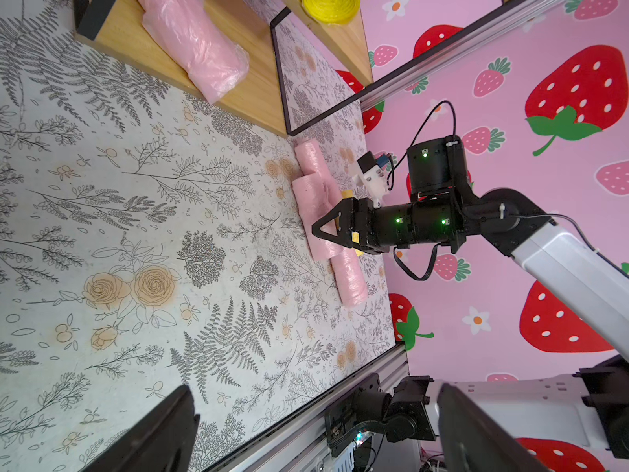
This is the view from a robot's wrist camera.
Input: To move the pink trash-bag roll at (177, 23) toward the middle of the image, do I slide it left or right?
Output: Right.
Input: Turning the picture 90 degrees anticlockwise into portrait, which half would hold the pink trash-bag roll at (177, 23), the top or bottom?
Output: Bottom.
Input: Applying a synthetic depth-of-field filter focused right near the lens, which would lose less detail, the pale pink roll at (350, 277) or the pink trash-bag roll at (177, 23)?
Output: The pink trash-bag roll.
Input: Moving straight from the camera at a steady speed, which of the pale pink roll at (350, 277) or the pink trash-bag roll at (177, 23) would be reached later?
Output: The pale pink roll.
